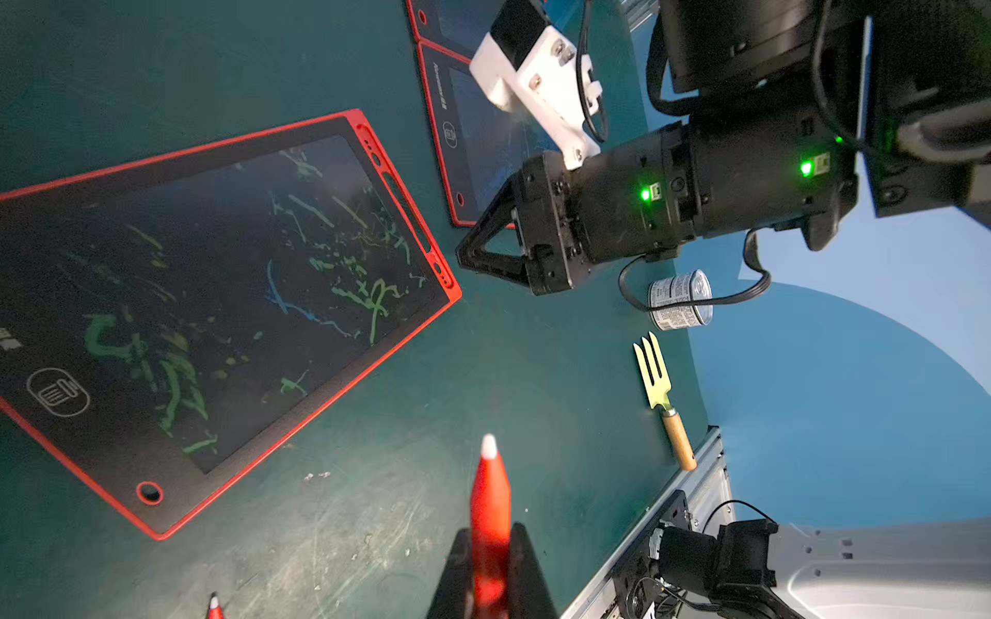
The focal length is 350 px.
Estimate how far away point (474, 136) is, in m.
0.31
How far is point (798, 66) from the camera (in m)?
0.12
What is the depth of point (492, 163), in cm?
32.1
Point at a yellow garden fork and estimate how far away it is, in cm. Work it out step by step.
Location: (652, 368)
Edges: (643, 338), (684, 469)
Apparent span = √((684 − 643)² + (469 − 338)²) = 137 px
True span ≈ 18.6 cm
Depth = focal length × true span / apparent span = 350 × 18.6 / 137 = 47.5 cm
